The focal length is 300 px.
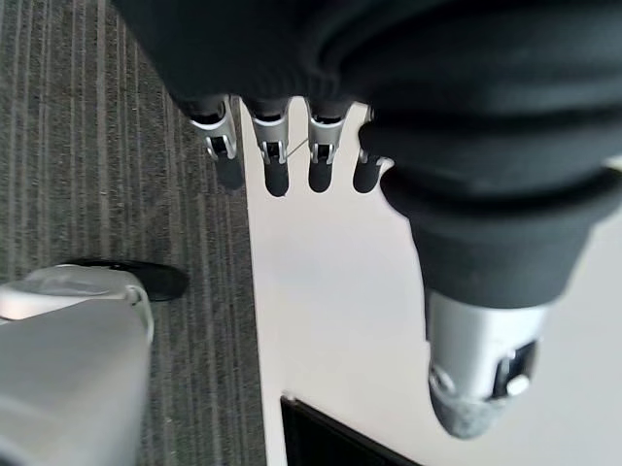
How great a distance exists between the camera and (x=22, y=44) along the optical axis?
1.713 ft

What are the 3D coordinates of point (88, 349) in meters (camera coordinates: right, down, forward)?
(-0.158, 0.068, 0.210)

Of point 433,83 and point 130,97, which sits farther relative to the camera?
point 130,97

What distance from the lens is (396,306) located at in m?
0.327

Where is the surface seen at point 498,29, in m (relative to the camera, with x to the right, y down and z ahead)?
(0.022, -0.027, 0.037)

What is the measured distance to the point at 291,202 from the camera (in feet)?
1.709

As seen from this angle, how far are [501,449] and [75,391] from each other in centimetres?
29.9

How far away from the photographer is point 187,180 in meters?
0.637

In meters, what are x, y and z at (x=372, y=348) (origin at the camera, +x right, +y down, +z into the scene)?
(0.064, 0.116, 0.359)

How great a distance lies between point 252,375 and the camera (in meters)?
0.639

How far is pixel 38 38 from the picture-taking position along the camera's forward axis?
1.756 feet

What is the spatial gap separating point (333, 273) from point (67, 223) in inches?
18.54

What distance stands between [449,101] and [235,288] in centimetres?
64.7

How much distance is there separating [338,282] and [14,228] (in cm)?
52.9

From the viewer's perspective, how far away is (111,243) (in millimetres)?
552

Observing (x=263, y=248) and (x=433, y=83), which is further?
(x=263, y=248)

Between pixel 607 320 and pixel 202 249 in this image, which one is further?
pixel 202 249

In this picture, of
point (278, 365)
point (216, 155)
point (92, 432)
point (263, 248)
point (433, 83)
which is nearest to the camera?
point (433, 83)

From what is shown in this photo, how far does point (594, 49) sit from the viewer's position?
36mm

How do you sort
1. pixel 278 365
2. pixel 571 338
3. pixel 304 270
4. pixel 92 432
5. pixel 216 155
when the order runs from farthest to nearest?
pixel 278 365 → pixel 304 270 → pixel 571 338 → pixel 92 432 → pixel 216 155

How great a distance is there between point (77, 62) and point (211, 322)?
0.552 meters

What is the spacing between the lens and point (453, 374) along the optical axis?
0.063 meters

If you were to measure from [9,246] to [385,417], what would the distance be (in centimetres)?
61.6
